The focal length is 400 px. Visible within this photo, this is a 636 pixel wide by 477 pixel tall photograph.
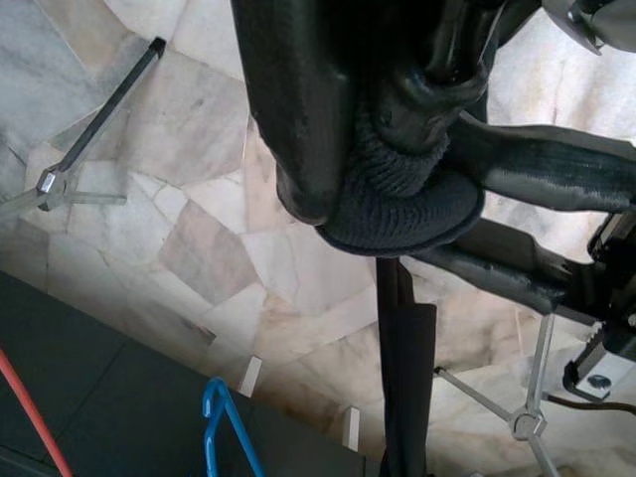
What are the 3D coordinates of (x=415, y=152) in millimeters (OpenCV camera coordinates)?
(16, -13, 66)

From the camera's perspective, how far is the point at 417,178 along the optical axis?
0.229 ft

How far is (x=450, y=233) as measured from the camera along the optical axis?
0.078 metres

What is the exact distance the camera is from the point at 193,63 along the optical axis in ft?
3.309

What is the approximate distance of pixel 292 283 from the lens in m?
0.989

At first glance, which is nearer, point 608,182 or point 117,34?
point 608,182

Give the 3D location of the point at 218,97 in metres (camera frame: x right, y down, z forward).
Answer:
(-0.252, -0.346, 1.033)

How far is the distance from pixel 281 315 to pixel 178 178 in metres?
0.435

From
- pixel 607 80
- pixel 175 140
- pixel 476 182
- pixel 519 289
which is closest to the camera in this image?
pixel 476 182

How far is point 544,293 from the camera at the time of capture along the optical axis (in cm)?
12.5

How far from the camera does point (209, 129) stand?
1.077m

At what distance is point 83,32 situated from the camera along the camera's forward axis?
945 mm

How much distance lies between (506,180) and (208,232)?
3.118ft

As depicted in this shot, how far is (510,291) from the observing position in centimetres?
12.7

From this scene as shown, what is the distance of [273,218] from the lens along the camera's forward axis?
1020mm

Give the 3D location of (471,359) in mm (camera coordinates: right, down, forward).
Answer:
(381, 310, 985)

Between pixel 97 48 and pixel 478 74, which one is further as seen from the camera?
pixel 97 48

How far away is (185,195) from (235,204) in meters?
0.125

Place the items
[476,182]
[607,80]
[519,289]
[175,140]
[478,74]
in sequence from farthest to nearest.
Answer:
[175,140]
[607,80]
[519,289]
[476,182]
[478,74]

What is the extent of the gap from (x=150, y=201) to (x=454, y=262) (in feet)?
3.236

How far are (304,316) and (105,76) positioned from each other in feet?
2.561

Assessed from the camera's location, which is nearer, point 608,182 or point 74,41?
point 608,182
